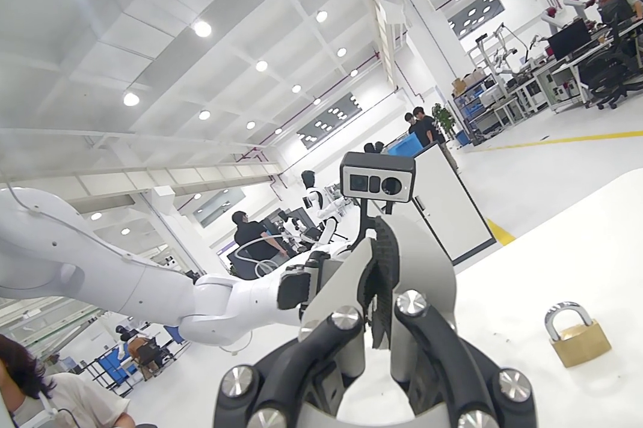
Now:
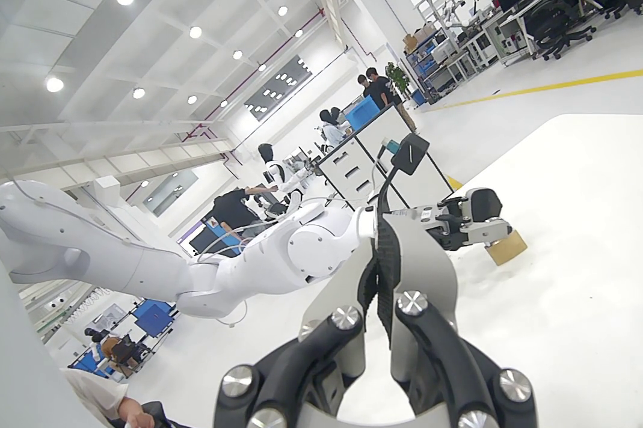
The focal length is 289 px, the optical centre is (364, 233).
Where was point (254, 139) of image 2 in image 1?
[300, 165]
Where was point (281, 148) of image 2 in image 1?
[325, 176]
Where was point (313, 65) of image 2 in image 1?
[364, 102]
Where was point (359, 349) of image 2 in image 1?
on the gripper
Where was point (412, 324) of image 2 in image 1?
on the gripper
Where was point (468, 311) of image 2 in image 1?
out of view
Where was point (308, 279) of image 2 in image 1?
hidden
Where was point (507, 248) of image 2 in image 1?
[587, 345]
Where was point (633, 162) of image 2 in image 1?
out of view
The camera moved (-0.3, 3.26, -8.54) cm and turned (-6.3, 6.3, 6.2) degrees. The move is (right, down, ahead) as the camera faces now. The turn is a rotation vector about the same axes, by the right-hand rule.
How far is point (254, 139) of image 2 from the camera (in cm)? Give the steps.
Match in image 1: (300, 165)
Lens distortion: small
Corrected for the turn = (300, 165) rotated by (6.3, -6.3, -6.2) degrees = (254, 137)
Parallax in y = 137 - 139 = -2 px, too small to triangulate
Depth by eye ≈ 563.5 cm
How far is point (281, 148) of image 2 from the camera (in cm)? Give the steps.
Match in image 1: (325, 176)
Lens distortion: small
Corrected for the turn = (325, 176) rotated by (6.3, -6.3, -6.2) degrees = (282, 147)
Parallax in x = 282 - 281 = 1 px, too small to triangulate
Depth by eye ≈ 566.6 cm
